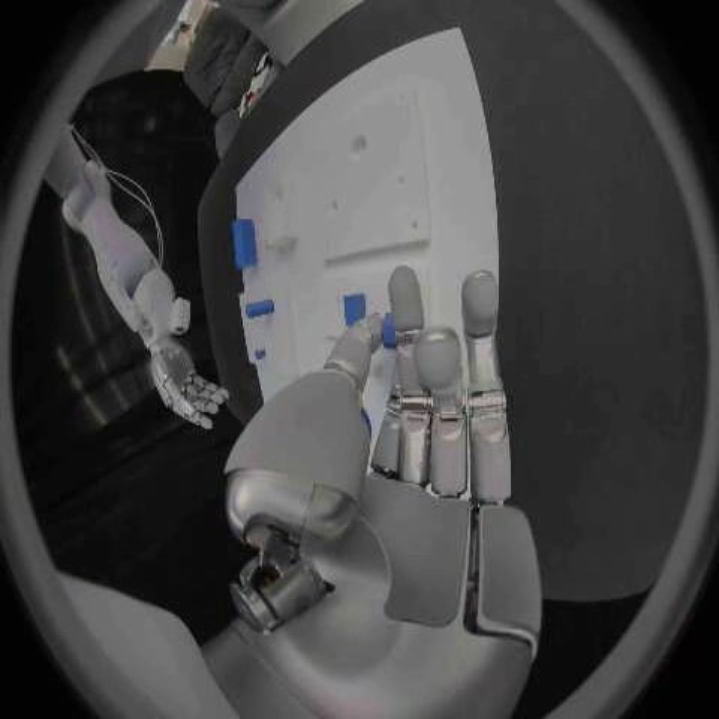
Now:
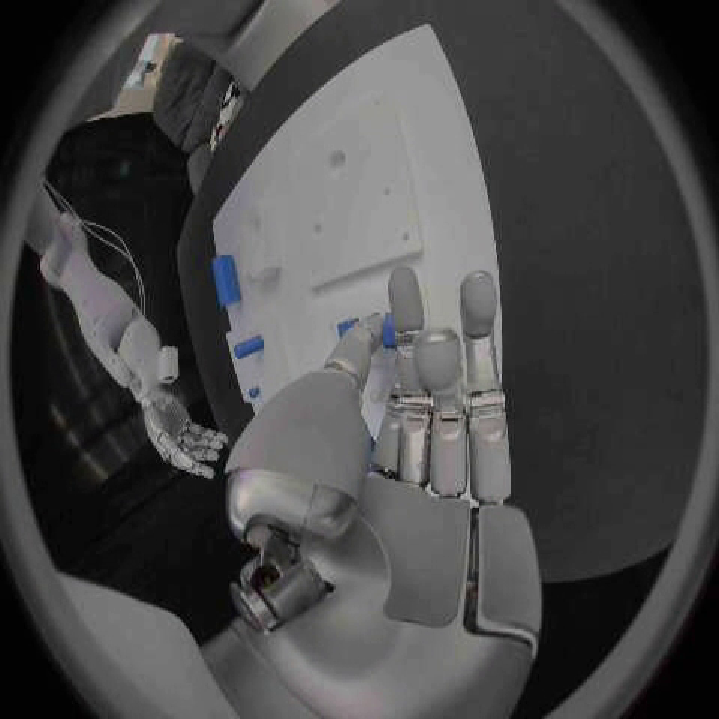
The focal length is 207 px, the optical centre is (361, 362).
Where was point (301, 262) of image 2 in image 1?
[317, 236]
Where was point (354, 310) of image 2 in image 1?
[361, 286]
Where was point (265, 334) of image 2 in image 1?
[277, 299]
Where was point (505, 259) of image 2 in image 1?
[507, 261]
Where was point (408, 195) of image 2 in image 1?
[420, 187]
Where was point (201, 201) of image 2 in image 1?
[225, 166]
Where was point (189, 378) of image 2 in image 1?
[198, 332]
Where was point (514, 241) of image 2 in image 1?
[517, 245]
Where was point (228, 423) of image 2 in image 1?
[230, 379]
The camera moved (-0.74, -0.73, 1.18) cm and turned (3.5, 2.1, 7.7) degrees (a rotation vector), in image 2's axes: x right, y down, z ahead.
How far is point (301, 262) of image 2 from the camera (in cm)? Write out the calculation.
Same point in image 1: (317, 236)
Lens distortion: too large to triangulate
Estimated depth ≈ 19.8 cm
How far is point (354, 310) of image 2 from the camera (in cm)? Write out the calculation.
Same point in image 1: (361, 286)
Lens distortion: too large to triangulate
Estimated depth ≈ 17.5 cm
